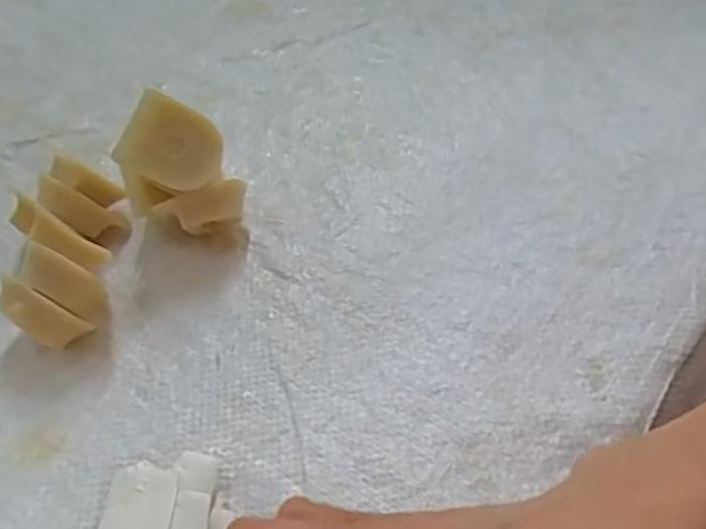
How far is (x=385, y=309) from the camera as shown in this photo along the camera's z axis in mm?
353

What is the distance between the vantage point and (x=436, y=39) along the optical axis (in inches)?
21.08

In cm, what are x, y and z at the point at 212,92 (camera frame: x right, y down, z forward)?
(-9.5, -11.7, 49.9)

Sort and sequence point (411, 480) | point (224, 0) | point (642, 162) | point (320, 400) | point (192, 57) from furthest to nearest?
point (224, 0) > point (192, 57) > point (642, 162) > point (320, 400) > point (411, 480)

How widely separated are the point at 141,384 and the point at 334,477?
10.0 cm

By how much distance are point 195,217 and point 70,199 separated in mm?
66

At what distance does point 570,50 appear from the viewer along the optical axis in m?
0.500

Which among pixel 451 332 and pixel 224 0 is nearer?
pixel 451 332

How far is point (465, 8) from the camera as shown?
0.560m

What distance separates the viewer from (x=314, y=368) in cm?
33.0

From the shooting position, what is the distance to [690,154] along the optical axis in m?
0.422

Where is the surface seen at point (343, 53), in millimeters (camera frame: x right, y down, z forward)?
(-6, -150, 522)

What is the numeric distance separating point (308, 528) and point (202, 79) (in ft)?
1.219

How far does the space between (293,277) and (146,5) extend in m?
0.343

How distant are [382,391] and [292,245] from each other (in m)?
0.102

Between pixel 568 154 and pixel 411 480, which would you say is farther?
pixel 568 154

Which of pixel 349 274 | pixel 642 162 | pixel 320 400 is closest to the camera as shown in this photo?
pixel 320 400

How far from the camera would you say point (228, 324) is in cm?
35.1

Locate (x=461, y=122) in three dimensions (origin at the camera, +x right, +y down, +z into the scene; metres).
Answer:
(0.067, -0.087, 0.454)

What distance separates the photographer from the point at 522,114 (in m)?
0.460

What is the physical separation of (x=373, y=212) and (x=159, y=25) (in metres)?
0.285

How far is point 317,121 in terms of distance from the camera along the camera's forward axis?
0.465 meters
